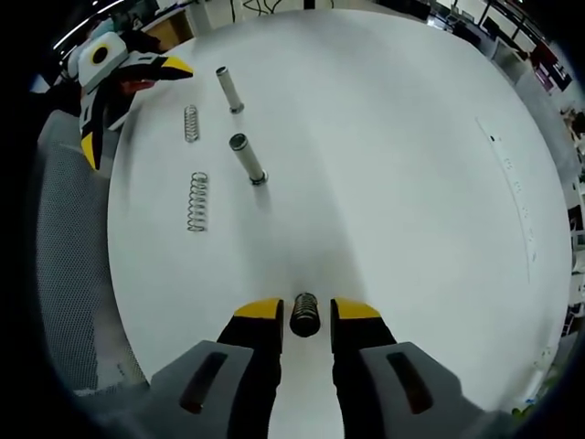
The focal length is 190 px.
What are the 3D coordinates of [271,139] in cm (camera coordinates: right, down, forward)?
(-2.7, -7.1, 17.3)

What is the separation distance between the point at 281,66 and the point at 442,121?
0.23 meters

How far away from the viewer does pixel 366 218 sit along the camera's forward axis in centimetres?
15.2

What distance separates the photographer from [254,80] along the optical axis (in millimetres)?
199

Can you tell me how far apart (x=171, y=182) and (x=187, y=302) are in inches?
4.74

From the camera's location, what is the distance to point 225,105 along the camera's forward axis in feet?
0.62

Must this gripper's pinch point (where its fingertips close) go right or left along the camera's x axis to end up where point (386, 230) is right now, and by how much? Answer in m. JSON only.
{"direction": "right", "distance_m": 0.068}

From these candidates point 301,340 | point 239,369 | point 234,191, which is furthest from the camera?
point 234,191

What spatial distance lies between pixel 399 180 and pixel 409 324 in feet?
0.43

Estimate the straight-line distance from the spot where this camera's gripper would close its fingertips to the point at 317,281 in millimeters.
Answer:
21

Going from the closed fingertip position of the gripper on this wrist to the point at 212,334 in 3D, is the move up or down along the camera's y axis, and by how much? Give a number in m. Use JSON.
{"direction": "down", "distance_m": 0.043}

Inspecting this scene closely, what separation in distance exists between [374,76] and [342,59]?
0.178 ft

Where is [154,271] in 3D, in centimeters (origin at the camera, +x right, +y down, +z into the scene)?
(-14.5, 5.7, 14.5)

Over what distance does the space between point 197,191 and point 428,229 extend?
0.22 m

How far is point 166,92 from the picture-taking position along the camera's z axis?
0.21m

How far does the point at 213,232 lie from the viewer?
153mm

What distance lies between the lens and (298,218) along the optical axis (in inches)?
6.07

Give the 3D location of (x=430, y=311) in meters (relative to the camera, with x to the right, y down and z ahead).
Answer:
(0.118, 0.088, 0.129)

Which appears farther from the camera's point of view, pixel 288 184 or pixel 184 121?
pixel 184 121

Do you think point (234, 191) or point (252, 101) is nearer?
point (234, 191)

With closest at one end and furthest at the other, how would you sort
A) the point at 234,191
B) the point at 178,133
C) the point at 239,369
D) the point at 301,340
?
the point at 239,369
the point at 301,340
the point at 234,191
the point at 178,133

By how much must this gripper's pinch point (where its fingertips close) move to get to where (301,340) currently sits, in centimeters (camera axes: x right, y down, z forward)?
(-0.3, 3.9, 0.4)

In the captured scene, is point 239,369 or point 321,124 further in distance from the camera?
point 321,124

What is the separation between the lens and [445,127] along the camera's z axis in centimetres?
17.7

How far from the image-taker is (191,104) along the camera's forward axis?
0.640ft

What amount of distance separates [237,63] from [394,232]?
1.000 ft

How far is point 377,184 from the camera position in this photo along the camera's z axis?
0.523ft
